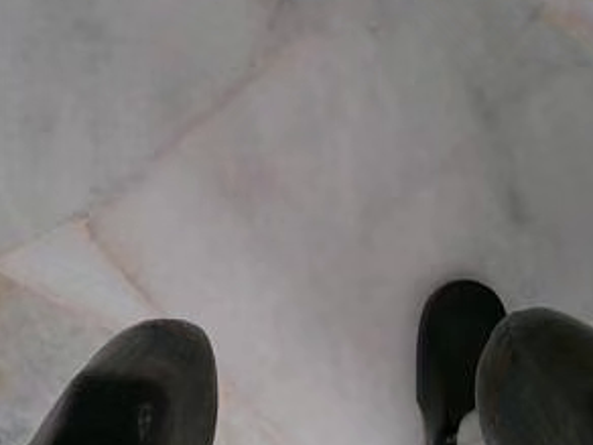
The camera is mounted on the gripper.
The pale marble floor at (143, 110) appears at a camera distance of 69.0 cm.
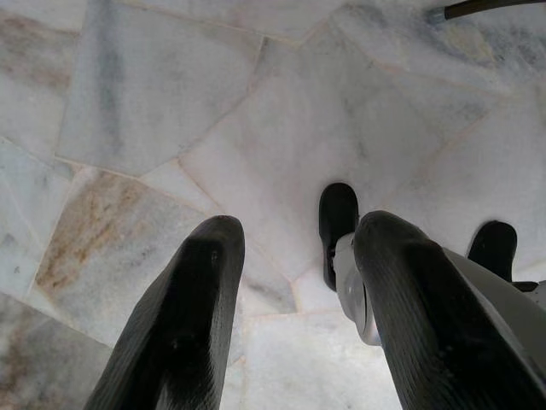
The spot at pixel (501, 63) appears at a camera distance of 62.7 cm.
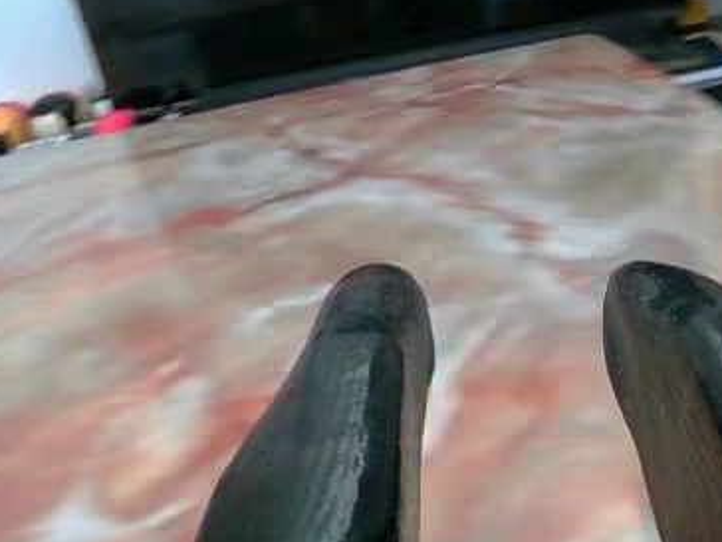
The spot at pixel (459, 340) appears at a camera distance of 39.4 cm.
